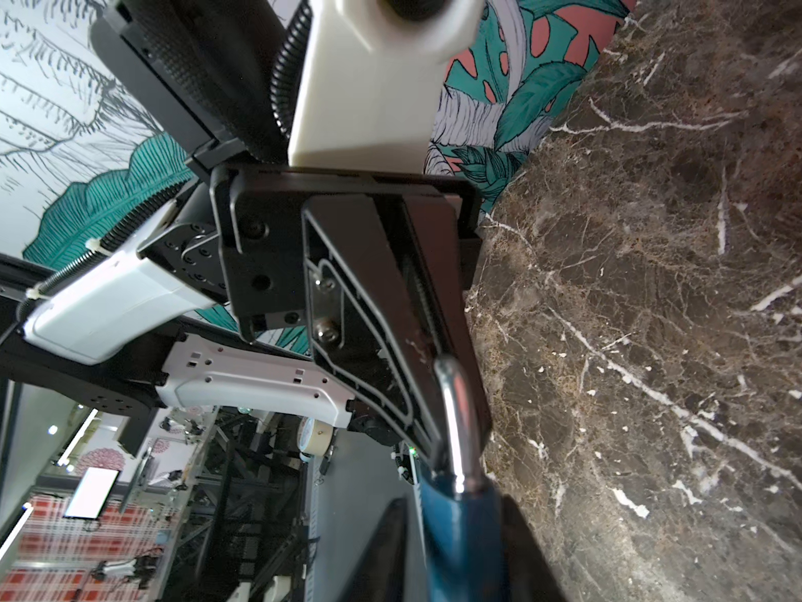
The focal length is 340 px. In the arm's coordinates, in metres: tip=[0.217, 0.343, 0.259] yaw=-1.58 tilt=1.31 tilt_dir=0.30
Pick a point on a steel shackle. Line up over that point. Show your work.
Steel shackle: pixel (454, 415)
Where the gripper would land: (733, 577)
Gap right in the picture ≈ 0.025 m (as if seen from straight overhead; perspective puts the point's pixel left of the landing spot)
Gap up in the picture ≈ 0.012 m
Picture right, in the arm's axes = (cos(yaw), sin(yaw)) = (cos(-1.58), sin(-1.58)) = (-0.009, -1.000)
Picture up, in the arm's axes = (-sin(yaw), cos(yaw)) = (1.000, -0.009)
Move = gap right × picture right + gap up × picture up = 0.025 × (-0.009, -1.000) + 0.012 × (1.000, -0.009) = (0.012, -0.025) m
Target = tip + move = (0.217, 0.343) + (0.012, -0.025) = (0.229, 0.318) m
Length of the move = √(0.012² + (-0.025)²) = 0.028 m
Lined up to begin with (within 0.02 m)? 0.028 ≥ 0.02, so no
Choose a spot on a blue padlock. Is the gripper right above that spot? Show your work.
Blue padlock: pixel (459, 536)
Where the gripper would land: (733, 577)
Gap right in the picture ≈ 0.017 m (as if seen from straight overhead; perspective puts the point's pixel left of the landing spot)
Gap up in the picture ≈ -0.009 m (as if seen from straight overhead; perspective puts the point's pixel above the landing spot)
Picture right, in the arm's axes = (cos(yaw), sin(yaw)) = (cos(-1.58), sin(-1.58)) = (-0.009, -1.000)
Picture up, in the arm's axes = (-sin(yaw), cos(yaw)) = (1.000, -0.009)
Move = gap right × picture right + gap up × picture up = 0.017 × (-0.009, -1.000) + (-0.009) × (1.000, -0.009) = (-0.009, -0.017) m
Target = tip + move = (0.217, 0.343) + (-0.009, -0.017) = (0.208, 0.326) m
Length of the move = √((-0.009)² + (-0.017)²) = 0.019 m
Lined up (within 0.02 m)? 0.019 < 0.02, so yes
